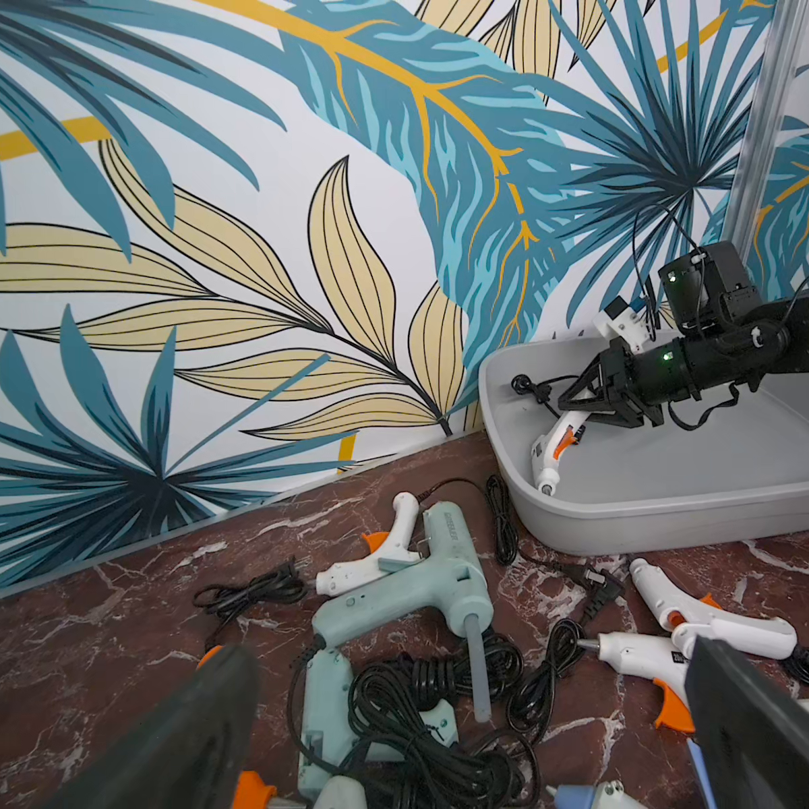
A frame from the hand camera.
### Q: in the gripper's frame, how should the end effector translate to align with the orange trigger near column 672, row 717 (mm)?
152 mm right and 266 mm down

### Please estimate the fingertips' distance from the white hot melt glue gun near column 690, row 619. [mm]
351 mm

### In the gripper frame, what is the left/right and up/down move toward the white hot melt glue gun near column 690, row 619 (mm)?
180 mm right and 230 mm down

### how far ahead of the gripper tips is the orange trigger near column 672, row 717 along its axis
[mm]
142 mm

